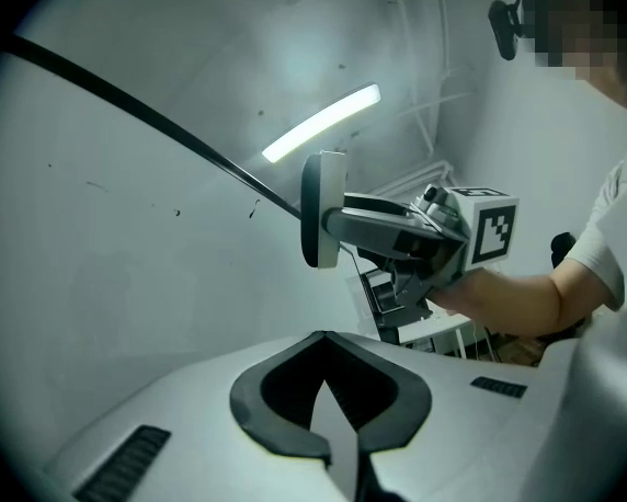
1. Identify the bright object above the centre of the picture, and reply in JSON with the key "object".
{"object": "strip lamp"}
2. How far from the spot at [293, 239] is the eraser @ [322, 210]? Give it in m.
0.143m
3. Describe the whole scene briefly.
A wide-angle camera looks past a gripper's dark jaws into a pale room. On the right, a person in a light short-sleeved top reaches toward a second gripper device with a patterned marker cube, which is next to a black and white block. A long dark rod or cable runs in from the upper left.
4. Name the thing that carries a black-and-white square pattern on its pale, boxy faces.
A fiducial marker cube
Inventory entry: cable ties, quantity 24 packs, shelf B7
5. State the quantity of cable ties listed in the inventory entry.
The entry lists 24 packs of cable ties.
